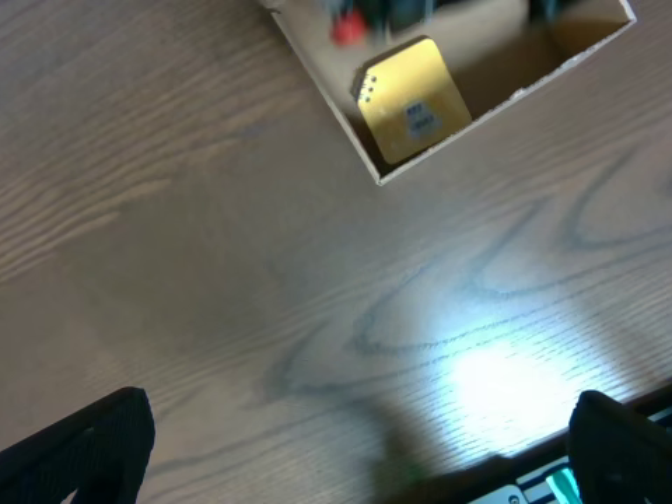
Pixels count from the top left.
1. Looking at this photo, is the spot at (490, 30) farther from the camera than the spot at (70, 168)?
no
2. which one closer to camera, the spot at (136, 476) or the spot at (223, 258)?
the spot at (136, 476)
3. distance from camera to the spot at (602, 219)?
approximately 38.1cm
